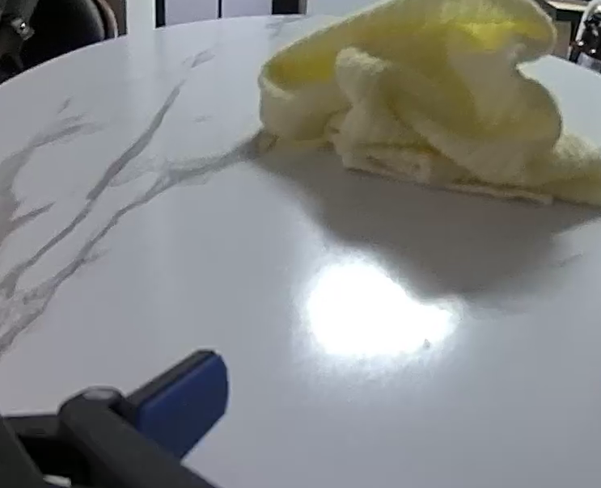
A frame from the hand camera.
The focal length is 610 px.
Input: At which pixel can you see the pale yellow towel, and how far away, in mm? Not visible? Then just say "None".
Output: 433,89, 281 millimetres
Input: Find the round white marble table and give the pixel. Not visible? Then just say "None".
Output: 101,210
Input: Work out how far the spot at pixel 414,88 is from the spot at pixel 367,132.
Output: about 32 millimetres
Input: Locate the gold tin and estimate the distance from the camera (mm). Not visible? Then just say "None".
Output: None
